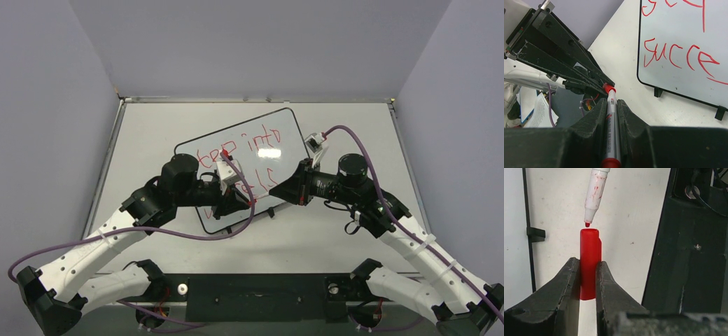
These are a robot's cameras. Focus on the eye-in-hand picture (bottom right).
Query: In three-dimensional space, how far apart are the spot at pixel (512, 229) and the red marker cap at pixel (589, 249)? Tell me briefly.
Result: Roughly 24.6 centimetres.
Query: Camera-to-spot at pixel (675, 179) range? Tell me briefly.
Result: The depth is 47.4 centimetres.
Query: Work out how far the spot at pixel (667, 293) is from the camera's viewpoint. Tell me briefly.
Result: It's about 41.9 centimetres away.
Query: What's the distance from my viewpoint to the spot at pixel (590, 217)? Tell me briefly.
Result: I'd estimate 13.8 centimetres.
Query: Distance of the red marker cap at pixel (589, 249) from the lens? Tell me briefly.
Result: It's about 14.0 centimetres away.
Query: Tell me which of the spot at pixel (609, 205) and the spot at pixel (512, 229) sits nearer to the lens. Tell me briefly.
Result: The spot at pixel (512, 229) sits closer.
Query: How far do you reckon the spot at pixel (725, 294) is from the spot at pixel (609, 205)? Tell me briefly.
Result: Best guess: 25.2 centimetres.
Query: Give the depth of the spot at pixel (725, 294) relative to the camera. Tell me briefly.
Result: Maybe 44.2 centimetres.
